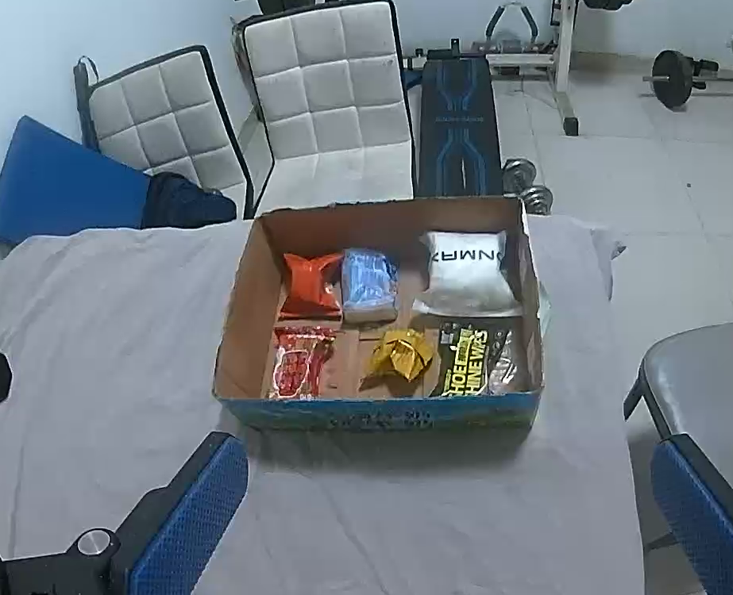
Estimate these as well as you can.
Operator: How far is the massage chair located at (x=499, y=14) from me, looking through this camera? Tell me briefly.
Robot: I can't tell, because I don't see any massage chair.
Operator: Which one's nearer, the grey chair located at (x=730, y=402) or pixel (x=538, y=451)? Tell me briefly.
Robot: I'd say pixel (x=538, y=451).
